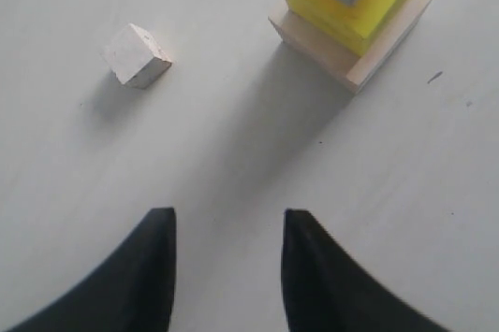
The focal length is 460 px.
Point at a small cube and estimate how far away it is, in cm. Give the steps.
Position in the image: (136, 55)
Edge pixels: (116, 34), (153, 81)
Span in pixels = √((153 - 116)² + (81 - 34)²) = 60 px
Real span ≈ 5.3 cm
Distance from the camera = focal length · real span / span in pixels = 460 · 5.3 / 60 = 40.6 cm
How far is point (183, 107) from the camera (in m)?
0.424
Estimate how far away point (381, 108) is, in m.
0.379
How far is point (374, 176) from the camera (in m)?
0.379
